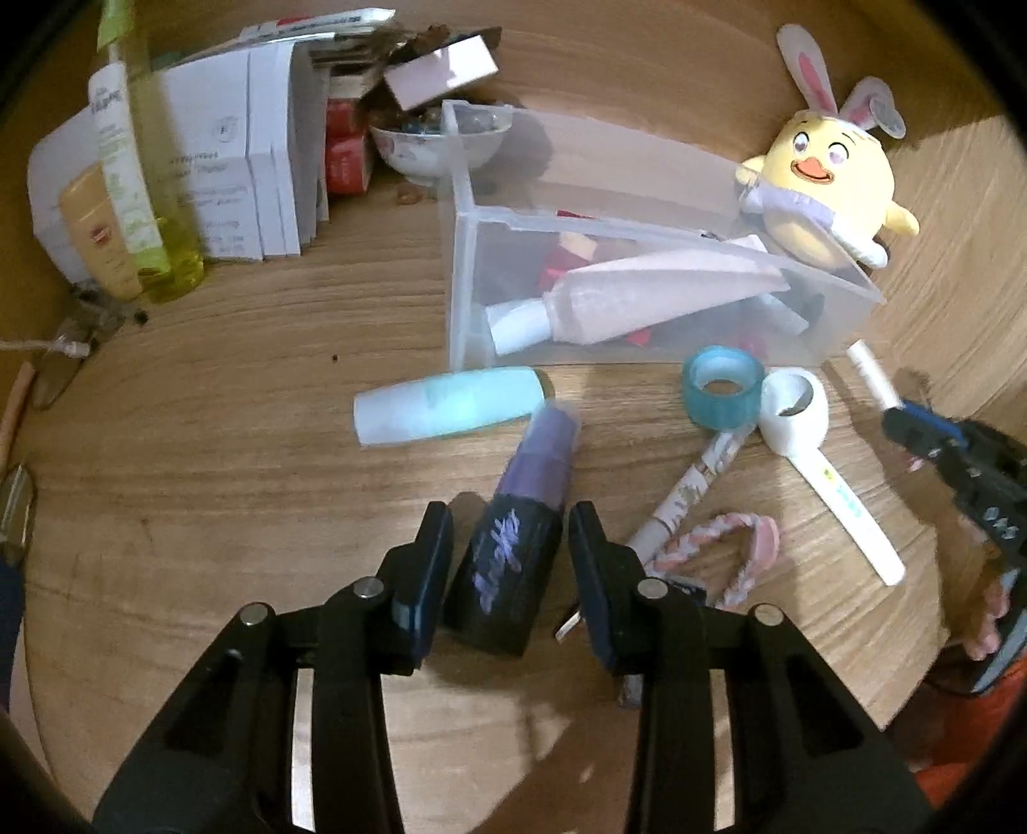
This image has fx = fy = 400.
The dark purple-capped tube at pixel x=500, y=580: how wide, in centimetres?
The dark purple-capped tube at pixel x=500, y=580: about 2.4 centimetres.
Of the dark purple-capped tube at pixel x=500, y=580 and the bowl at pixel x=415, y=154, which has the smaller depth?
The dark purple-capped tube sits closer.
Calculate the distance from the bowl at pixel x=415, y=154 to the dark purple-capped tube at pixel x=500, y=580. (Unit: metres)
roughly 0.256 metres
